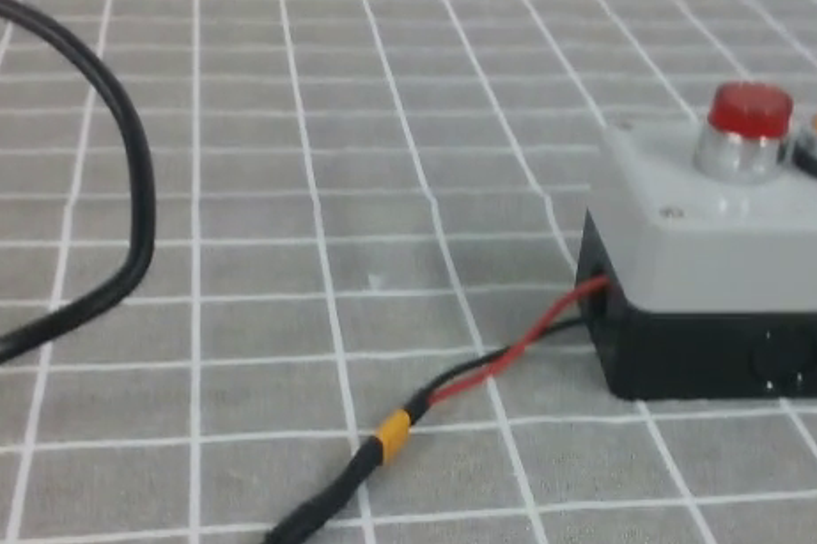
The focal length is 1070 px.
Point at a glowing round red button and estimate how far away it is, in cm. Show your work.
Location: (748, 108)
Edge pixels: (713, 104), (789, 116)
Size in the image = sqrt((789 - 713)**2 + (116 - 104)**2) = 77 px
True size ~ 2.2 cm
Depth = focal length * true size / size in the image = 1070 * 2.2 / 77 = 30.6 cm
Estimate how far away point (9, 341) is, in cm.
29.9
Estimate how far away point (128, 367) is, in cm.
35.4
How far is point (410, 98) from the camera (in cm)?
53.4
